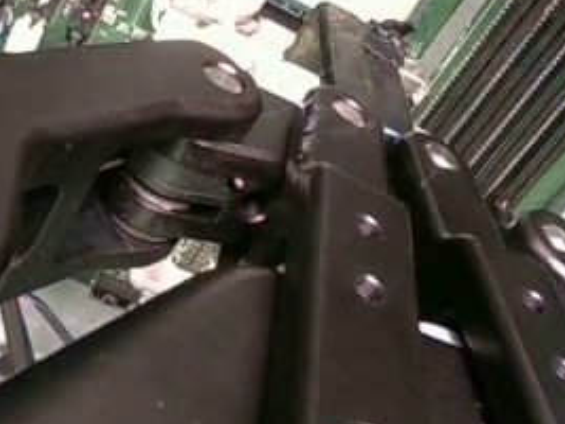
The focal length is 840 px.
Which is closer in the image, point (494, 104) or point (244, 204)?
point (244, 204)

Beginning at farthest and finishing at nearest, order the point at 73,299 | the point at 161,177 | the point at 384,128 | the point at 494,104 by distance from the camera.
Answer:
the point at 73,299 > the point at 494,104 > the point at 384,128 > the point at 161,177

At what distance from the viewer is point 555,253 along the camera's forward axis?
0.116 meters

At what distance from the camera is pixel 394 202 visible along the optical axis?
103 mm

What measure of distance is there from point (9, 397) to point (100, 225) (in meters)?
0.046

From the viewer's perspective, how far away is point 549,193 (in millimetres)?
236

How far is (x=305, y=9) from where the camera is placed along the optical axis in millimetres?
200

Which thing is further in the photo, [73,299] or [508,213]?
[73,299]

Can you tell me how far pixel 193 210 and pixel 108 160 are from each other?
0.013 meters

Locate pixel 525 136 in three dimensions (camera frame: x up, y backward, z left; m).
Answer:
(0.020, -0.224, -0.065)

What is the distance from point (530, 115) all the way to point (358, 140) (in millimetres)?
117

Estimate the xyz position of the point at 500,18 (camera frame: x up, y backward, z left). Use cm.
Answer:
(4.9, -20.6, -5.5)

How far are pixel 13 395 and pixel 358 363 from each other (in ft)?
0.094

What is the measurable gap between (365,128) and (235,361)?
0.178 ft

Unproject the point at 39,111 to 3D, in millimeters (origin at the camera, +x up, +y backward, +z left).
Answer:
(10, -85, 25)

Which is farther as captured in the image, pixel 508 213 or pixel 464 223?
pixel 508 213

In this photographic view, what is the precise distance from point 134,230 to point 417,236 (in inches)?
1.47

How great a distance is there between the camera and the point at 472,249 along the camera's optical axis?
0.337ft

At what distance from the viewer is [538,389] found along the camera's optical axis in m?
0.083

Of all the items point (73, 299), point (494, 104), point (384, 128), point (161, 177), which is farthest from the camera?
point (73, 299)

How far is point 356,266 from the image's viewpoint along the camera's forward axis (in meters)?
0.087

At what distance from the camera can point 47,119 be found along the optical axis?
8.5 centimetres

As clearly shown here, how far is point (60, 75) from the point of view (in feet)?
0.304
